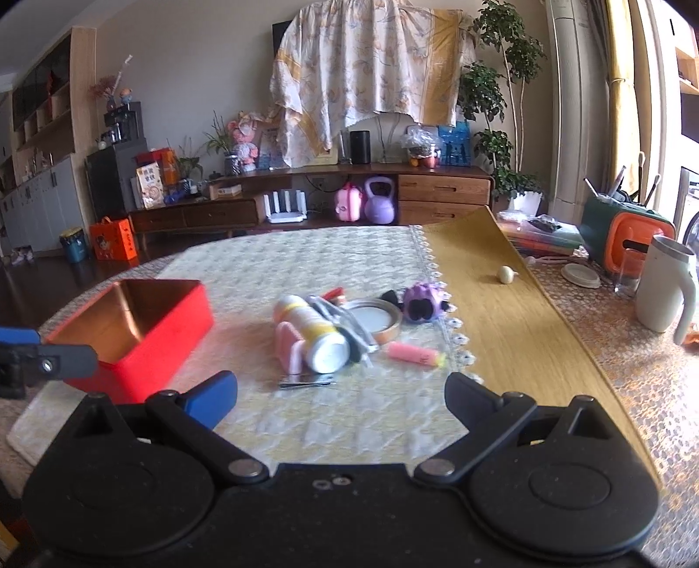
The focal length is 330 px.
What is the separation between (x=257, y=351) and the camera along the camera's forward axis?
364 millimetres

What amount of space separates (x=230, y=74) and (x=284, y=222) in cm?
115.0

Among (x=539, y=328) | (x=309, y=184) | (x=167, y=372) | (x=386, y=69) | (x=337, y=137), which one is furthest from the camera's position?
(x=309, y=184)

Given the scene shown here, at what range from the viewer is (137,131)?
1.993 metres

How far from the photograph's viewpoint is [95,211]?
2149mm

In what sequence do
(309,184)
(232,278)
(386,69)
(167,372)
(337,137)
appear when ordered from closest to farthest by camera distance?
(167,372) → (232,278) → (386,69) → (337,137) → (309,184)

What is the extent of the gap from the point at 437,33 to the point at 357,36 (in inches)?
18.52

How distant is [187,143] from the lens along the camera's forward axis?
2.043m

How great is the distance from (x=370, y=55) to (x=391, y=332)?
1.803 metres

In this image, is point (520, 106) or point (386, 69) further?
point (386, 69)

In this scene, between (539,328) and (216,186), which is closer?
(539,328)

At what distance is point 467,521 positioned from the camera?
0.136 feet

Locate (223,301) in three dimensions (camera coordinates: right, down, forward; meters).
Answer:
(-0.180, 0.005, 0.472)

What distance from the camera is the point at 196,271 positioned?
0.584 meters

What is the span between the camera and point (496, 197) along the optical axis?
59.71 inches

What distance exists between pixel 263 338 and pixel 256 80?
2.040m

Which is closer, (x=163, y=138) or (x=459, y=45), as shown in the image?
(x=459, y=45)

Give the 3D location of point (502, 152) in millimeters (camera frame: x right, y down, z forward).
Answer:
(883, -810, 1520)

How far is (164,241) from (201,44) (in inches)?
60.96

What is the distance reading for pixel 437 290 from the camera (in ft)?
1.244

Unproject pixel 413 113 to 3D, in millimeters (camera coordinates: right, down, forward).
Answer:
(386, -1019, 1565)

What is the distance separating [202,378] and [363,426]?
18.2 cm

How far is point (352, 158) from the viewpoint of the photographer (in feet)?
6.070
